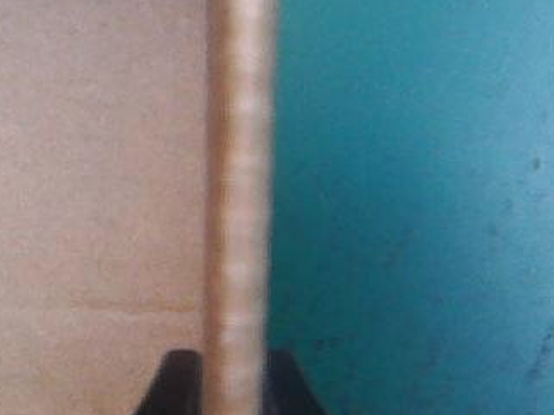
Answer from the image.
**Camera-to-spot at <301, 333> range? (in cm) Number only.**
24.9

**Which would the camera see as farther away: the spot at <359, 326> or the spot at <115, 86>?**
spot at <359, 326>

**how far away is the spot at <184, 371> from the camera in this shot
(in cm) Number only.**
11.0

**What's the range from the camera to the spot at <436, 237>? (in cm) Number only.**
24.1

